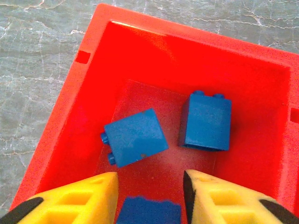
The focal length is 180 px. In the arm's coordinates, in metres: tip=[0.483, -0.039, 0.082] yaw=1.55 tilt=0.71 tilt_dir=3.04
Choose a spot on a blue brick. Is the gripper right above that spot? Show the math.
Blue brick: at (147, 211)
Where the gripper would land: (145, 172)
Error right in the picture ≈ -0.001 m
Error up in the picture ≈ -0.013 m
Picture right, in the arm's axes = (cos(yaw), sin(yaw)) = (cos(1.55), sin(1.55)) = (0.021, 1.000)
Picture up, in the arm's axes = (-sin(yaw), cos(yaw)) = (-1.000, 0.021)
Move = error right × picture right + error up × picture up = -0.001 × (0.021, 1.000) + (-0.013) × (-1.000, 0.021) = (0.013, -0.001) m
New position = tip + move = (0.483, -0.039) + (0.013, -0.001) = (0.496, -0.040) m
Length of the move = √(0.013² + (-0.001)²) = 0.013 m
Lined up (within 0.02 m)? 0.013 < 0.02, so yes
